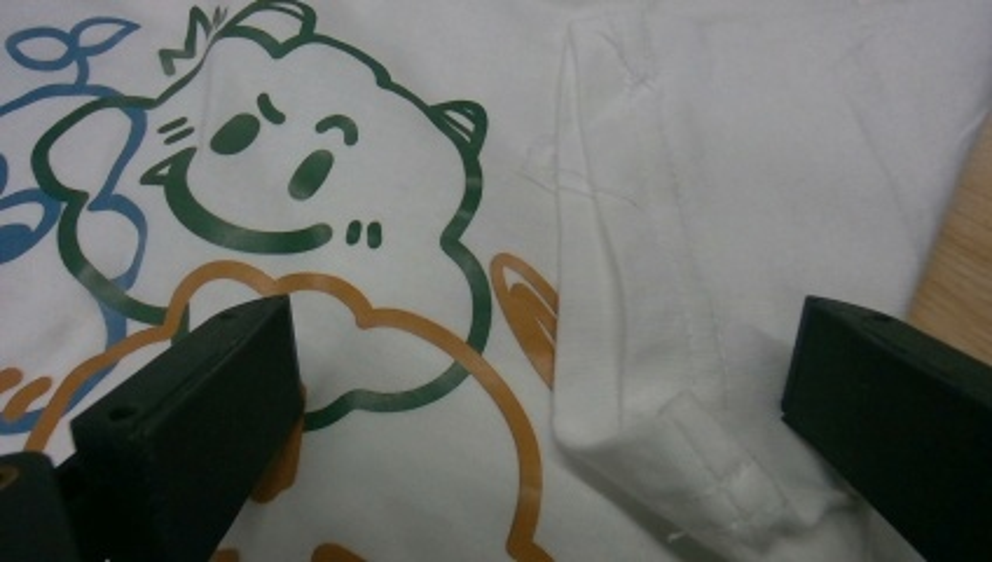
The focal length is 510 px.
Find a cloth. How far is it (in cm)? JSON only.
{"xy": [766, 132], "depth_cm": 12.9}
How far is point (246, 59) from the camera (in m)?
0.129
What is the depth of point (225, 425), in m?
0.066
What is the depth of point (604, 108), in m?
0.133
